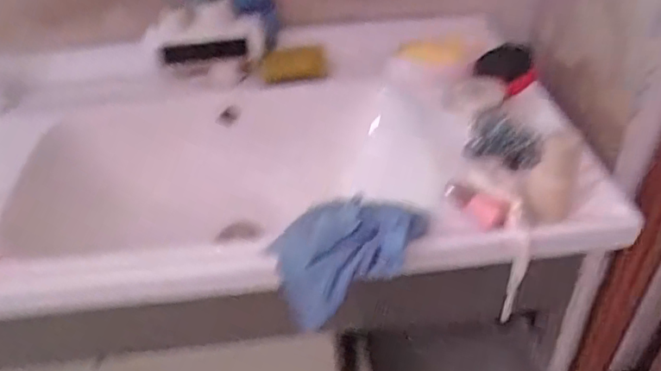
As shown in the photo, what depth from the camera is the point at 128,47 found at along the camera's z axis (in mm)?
723

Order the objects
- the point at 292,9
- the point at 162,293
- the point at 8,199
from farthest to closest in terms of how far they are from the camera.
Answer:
1. the point at 292,9
2. the point at 8,199
3. the point at 162,293

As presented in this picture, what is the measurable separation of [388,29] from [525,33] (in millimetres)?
279

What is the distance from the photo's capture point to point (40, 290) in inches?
19.02

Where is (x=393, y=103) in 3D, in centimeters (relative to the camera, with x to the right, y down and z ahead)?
(8.0, -10.3, 69.9)

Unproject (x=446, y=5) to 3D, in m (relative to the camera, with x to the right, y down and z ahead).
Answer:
(0.181, -0.280, 0.868)

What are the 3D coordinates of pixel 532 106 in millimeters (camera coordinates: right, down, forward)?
(234, -91, 645)

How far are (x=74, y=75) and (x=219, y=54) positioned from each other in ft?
0.645

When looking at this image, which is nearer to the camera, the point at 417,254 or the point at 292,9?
the point at 417,254

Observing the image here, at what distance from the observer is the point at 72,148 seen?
73.0 cm

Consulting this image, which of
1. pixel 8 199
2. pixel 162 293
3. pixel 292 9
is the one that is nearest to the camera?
pixel 162 293

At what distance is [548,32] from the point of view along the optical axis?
0.915 m

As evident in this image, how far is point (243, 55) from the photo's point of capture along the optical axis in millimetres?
744

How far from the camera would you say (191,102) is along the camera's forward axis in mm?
750

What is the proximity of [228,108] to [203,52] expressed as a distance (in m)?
0.080

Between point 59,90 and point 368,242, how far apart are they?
506 millimetres

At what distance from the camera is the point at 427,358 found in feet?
2.490

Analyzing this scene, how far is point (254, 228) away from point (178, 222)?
13.3 centimetres

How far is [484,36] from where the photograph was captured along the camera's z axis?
77.7 cm

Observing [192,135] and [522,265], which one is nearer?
[522,265]

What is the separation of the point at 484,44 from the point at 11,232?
0.647 metres

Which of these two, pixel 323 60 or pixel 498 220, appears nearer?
pixel 498 220

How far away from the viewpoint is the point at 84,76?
0.742 m
